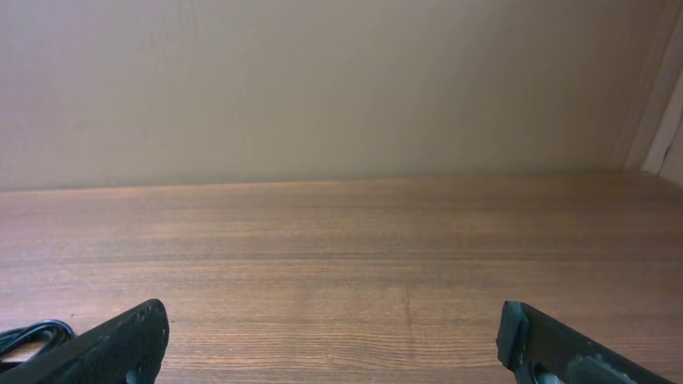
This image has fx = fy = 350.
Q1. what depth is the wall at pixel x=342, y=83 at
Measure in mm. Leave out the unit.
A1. 579

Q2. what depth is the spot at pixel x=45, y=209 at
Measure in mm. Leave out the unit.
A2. 570

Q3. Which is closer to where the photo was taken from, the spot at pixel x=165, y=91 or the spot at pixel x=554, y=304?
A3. spot at pixel x=554, y=304

